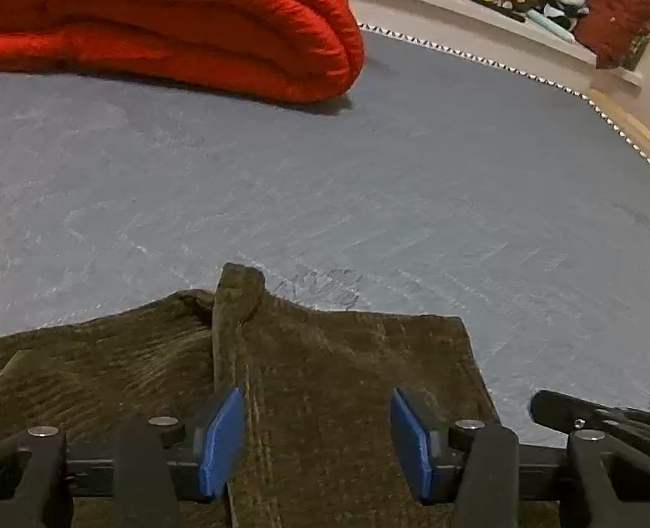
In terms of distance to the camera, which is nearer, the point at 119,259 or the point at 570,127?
the point at 119,259

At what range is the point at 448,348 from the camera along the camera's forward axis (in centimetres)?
46.9

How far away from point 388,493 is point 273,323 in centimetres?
15.4

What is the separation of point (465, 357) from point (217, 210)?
0.937ft

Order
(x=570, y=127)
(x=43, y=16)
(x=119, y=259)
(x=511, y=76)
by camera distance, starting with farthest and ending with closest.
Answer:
(x=511, y=76) → (x=570, y=127) → (x=43, y=16) → (x=119, y=259)

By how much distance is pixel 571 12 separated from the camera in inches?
56.52

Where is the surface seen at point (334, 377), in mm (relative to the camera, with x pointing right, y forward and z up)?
(6, 369, -77)

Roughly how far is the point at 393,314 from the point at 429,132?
46.8 centimetres

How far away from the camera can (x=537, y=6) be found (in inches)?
57.76

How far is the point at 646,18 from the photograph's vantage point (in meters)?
1.263

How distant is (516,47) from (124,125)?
1.144 meters

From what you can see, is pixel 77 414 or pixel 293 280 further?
pixel 293 280

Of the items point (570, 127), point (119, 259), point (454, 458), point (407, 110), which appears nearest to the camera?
point (454, 458)

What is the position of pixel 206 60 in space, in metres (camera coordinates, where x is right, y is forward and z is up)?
(-0.169, 0.740, 0.294)

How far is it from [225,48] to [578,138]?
0.825m

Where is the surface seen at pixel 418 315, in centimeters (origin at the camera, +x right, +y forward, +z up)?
(8.5, 49.4, -4.7)

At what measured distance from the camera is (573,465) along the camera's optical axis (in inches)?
3.38

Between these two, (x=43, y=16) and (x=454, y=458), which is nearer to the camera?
(x=454, y=458)

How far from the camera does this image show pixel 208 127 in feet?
2.276

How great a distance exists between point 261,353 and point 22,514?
1.012 feet

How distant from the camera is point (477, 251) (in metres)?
0.634

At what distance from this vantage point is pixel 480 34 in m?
1.338

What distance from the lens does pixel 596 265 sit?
698 millimetres
